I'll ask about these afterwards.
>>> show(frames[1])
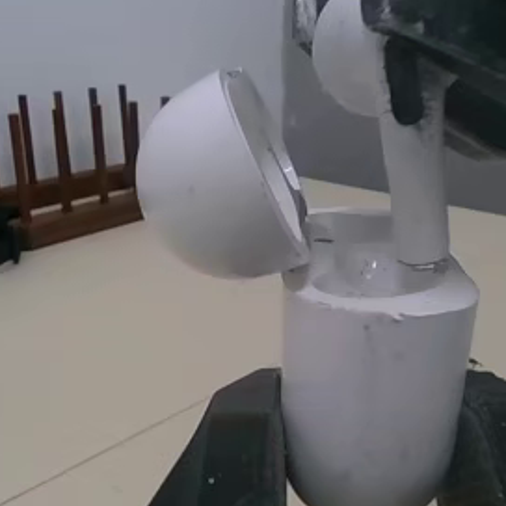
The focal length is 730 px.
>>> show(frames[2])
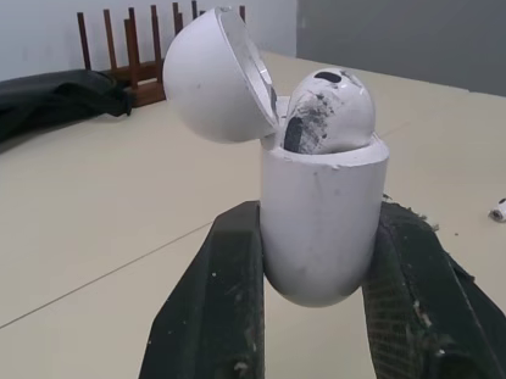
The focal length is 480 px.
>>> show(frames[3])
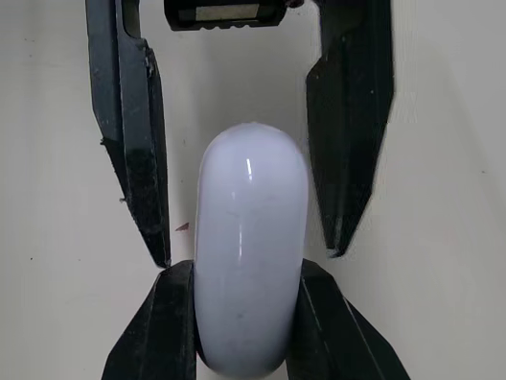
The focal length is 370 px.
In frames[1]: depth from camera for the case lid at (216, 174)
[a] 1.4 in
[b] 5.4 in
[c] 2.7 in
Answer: [c] 2.7 in
